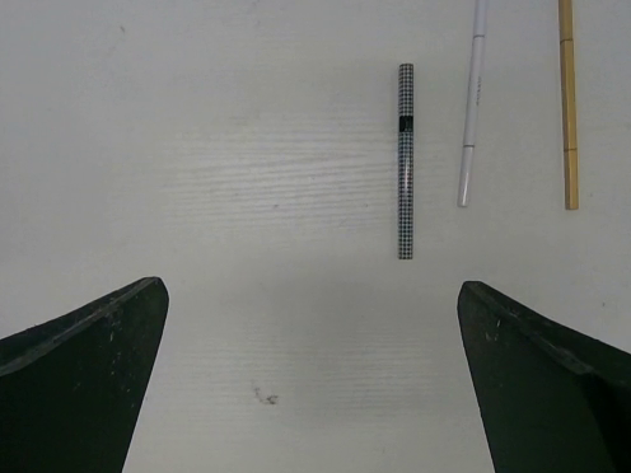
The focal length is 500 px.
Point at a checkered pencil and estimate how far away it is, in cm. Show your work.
Pixel: (407, 70)
Edges: (405, 64), (405, 258)
Size in the image = 258 - 64 = 194 px
Real size ~ 12.8 cm
Depth = focal length * real size / size in the image = 500 * 12.8 / 194 = 33.0 cm
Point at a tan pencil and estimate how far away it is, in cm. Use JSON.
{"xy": [566, 1], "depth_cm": 32.7}
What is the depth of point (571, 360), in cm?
8.5
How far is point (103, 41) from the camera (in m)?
0.330
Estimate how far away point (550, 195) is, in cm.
33.1
